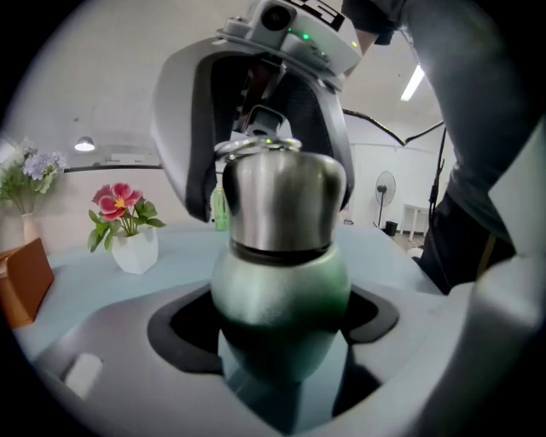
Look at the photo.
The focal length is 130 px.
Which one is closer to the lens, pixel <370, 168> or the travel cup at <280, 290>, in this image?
The travel cup at <280, 290>.

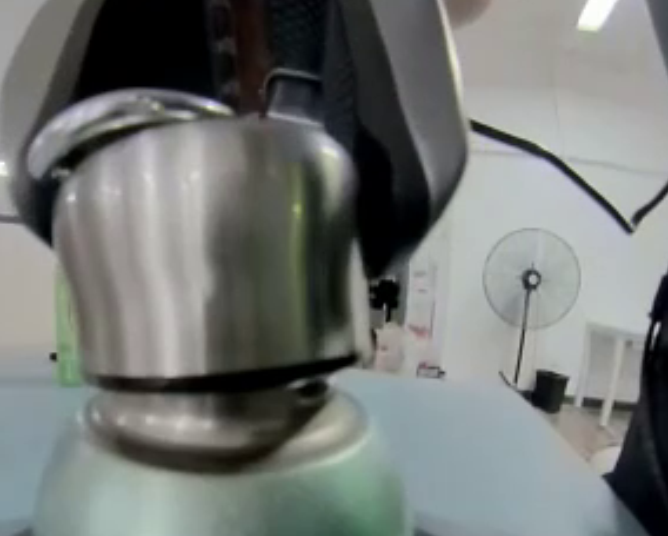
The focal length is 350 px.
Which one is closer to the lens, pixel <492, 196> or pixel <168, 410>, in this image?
Pixel <168, 410>.

